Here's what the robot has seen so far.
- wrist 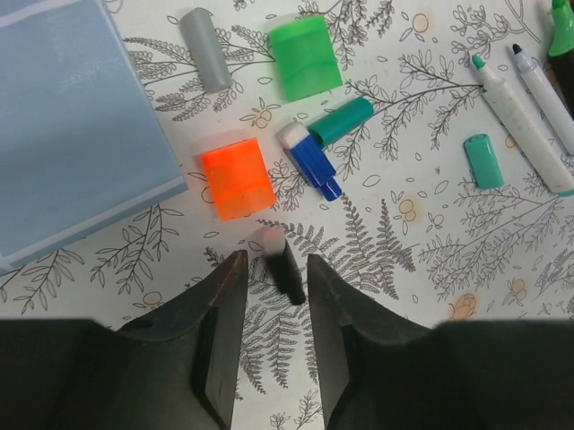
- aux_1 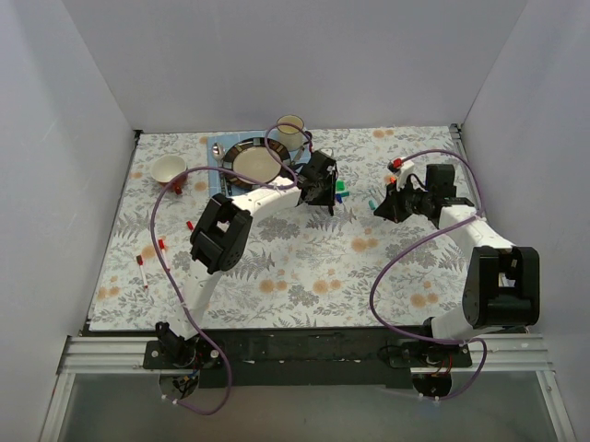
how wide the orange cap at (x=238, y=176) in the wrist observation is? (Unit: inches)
1.0in
